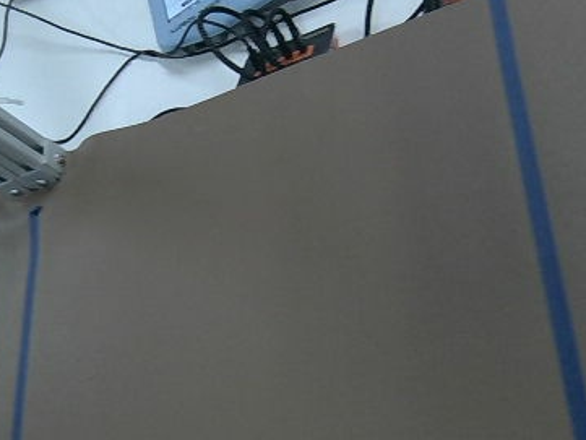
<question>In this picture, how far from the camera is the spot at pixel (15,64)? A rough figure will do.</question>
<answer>approx. 38 in</answer>
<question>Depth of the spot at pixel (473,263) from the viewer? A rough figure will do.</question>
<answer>approx. 17 in</answer>
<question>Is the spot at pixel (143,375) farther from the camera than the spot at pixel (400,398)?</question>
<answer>yes</answer>
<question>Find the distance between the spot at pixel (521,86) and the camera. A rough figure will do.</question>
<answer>approx. 19 in</answer>
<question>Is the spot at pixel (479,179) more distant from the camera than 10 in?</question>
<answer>yes</answer>
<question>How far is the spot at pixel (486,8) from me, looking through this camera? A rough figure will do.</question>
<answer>approx. 20 in</answer>
